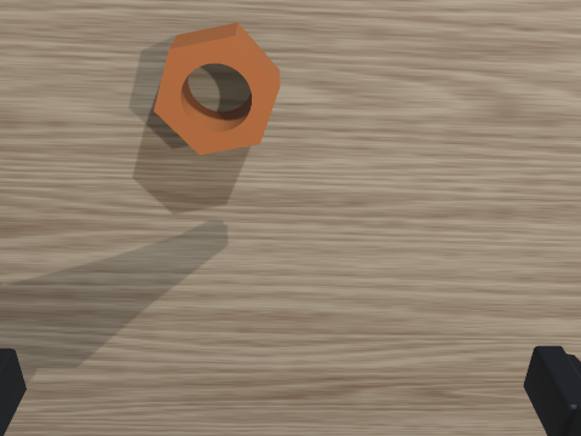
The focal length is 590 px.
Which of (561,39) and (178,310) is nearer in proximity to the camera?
(561,39)

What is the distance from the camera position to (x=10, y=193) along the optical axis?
0.783 ft

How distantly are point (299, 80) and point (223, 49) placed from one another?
37mm

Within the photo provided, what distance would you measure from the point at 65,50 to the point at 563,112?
0.618ft

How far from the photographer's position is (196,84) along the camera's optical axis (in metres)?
0.219

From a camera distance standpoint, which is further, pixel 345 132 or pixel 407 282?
pixel 407 282

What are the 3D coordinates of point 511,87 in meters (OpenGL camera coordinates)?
(0.084, 0.049, -0.224)

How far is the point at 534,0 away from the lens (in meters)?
0.208

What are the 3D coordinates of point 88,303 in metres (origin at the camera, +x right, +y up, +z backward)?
(-0.092, -0.039, -0.268)

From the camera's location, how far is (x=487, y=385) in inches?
11.93

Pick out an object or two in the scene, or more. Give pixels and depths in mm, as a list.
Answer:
- nut (207, 121): 213 mm

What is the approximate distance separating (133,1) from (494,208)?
0.164 meters

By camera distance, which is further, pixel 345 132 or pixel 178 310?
pixel 178 310

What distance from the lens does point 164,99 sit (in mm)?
200

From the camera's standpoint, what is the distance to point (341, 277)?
0.266 meters

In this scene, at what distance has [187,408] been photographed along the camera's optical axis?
0.304 meters

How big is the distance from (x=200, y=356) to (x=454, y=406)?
0.136m

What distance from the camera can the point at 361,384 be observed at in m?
0.300
